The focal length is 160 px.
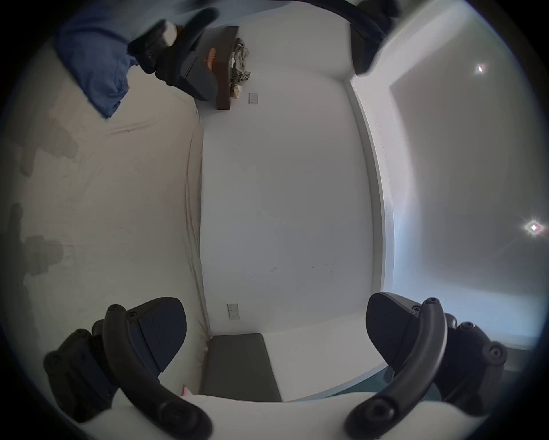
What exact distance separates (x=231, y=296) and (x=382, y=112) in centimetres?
285.0

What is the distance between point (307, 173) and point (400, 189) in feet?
3.91

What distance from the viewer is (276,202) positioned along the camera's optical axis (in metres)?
1.49

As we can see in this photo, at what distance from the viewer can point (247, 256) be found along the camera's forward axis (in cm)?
141.5

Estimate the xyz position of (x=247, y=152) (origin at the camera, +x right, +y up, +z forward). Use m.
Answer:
(-0.256, 0.645, 1.451)

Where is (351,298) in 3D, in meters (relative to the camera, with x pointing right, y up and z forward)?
(0.906, -0.912, 1.631)

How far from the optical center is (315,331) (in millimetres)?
1389

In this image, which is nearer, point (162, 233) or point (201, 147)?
point (162, 233)

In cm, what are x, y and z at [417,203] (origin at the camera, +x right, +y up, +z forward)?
(158.8, 19.2, 134.9)

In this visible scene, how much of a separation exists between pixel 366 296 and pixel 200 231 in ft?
6.63

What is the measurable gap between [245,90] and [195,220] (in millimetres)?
1546

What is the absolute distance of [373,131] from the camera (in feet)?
5.43

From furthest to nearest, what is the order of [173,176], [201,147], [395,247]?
[395,247] → [201,147] → [173,176]

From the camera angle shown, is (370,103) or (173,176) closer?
(173,176)

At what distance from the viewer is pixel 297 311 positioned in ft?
4.89

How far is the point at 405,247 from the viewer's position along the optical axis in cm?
151.7

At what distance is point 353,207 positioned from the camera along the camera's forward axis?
1662 millimetres

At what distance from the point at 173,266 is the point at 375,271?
6.642 feet

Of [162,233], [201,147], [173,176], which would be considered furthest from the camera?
[201,147]

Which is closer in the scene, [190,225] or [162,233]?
[162,233]

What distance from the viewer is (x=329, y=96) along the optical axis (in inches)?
66.97

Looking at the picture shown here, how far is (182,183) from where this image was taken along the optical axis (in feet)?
3.07

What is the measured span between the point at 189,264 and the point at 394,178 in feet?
7.62
